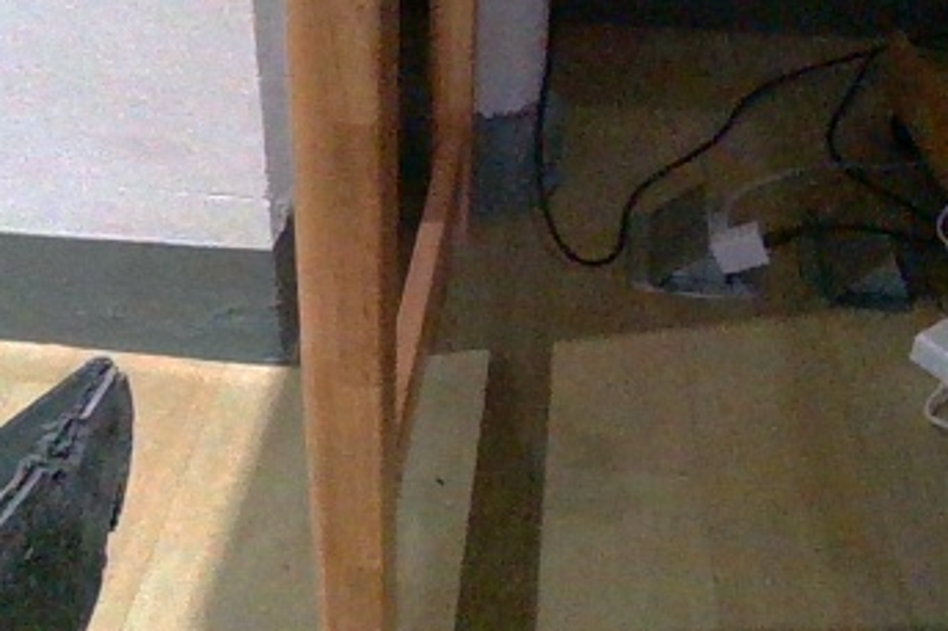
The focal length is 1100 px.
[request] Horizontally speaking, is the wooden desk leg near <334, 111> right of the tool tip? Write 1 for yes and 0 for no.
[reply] 0
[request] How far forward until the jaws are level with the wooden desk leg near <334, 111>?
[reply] That'd be 29.4 centimetres.
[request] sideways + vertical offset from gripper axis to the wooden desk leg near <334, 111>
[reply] The gripper should go 5.8 centimetres to the left and 11.6 centimetres down.
